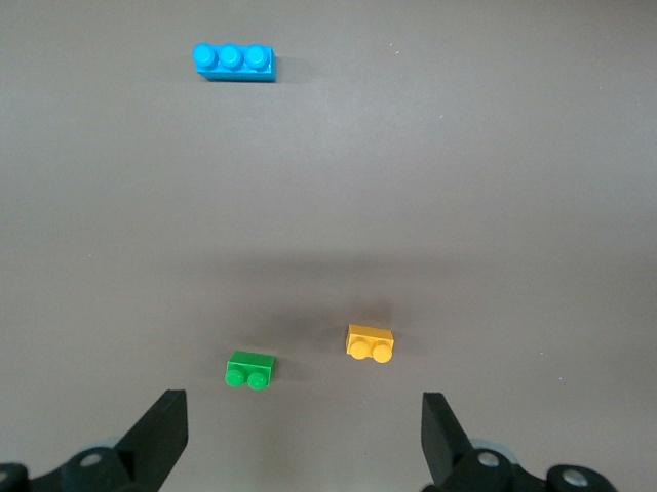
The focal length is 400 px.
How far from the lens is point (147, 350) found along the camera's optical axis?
0.597m

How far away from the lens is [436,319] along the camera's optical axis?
58.6 centimetres

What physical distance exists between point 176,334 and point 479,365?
459 mm

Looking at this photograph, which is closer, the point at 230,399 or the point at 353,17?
the point at 353,17

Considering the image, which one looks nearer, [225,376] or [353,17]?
[353,17]

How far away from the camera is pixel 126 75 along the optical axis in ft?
1.716

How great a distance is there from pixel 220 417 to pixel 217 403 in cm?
2.5

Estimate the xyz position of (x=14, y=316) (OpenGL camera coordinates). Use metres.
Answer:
(-0.470, -0.098, -0.585)

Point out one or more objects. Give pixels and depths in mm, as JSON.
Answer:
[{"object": "green two-stud brick", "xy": [252, 371], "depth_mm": 559}, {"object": "yellow block", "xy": [370, 343], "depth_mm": 555}, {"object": "blue three-stud brick", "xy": [234, 60], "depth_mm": 475}]

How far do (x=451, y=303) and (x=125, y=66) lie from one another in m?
0.554

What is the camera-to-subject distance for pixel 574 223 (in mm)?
558

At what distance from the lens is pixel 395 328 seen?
1.932ft

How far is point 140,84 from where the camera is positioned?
52.5 cm

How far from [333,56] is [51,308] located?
541 millimetres

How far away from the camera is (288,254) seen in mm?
568

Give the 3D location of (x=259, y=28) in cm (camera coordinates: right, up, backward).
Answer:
(-9.4, 28.9, -51.3)

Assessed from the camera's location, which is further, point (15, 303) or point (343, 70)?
point (15, 303)

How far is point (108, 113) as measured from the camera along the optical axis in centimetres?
53.2
